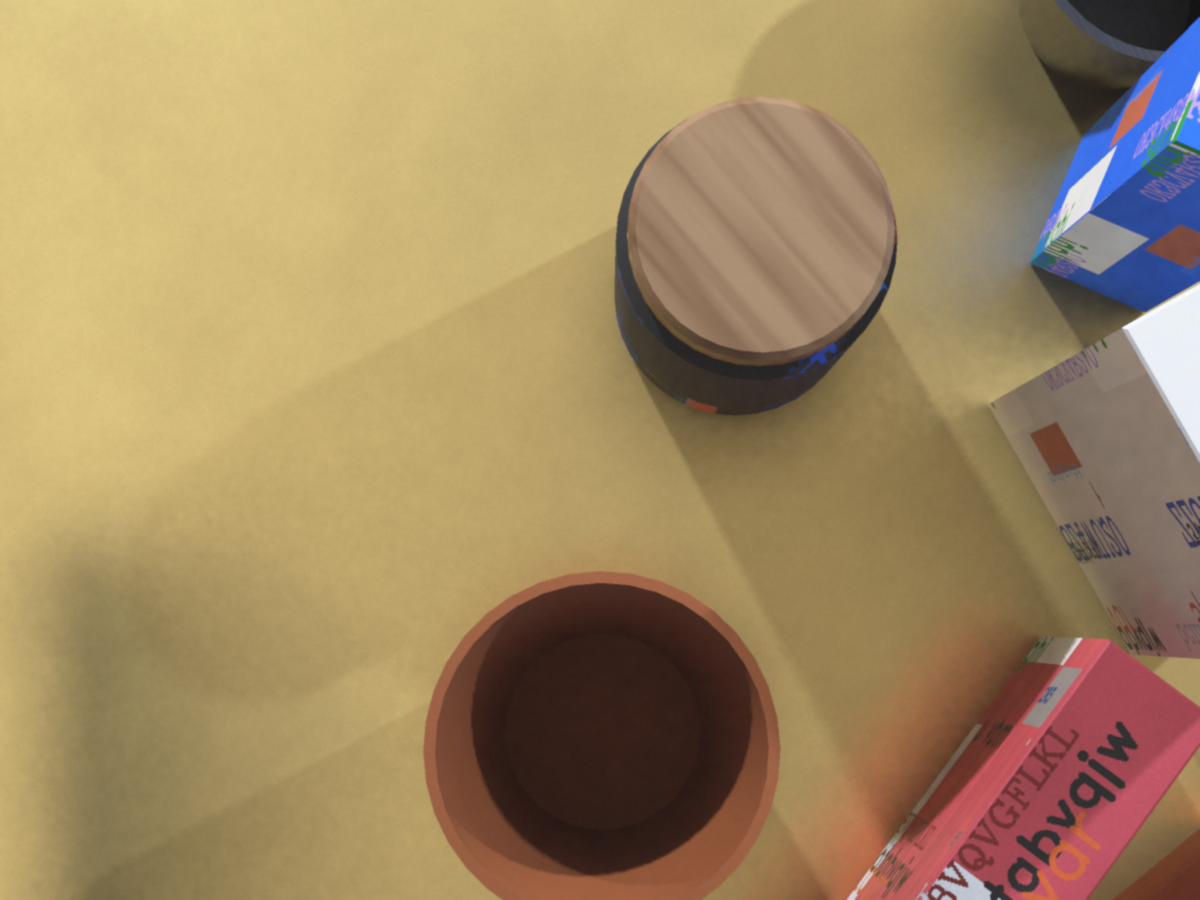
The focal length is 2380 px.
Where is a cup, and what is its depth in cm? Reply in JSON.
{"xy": [601, 744], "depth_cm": 71.0}
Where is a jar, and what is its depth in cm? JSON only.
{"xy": [751, 254], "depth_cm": 59.2}
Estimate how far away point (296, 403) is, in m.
0.72
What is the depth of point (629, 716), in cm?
71.0
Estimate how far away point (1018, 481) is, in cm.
71.9
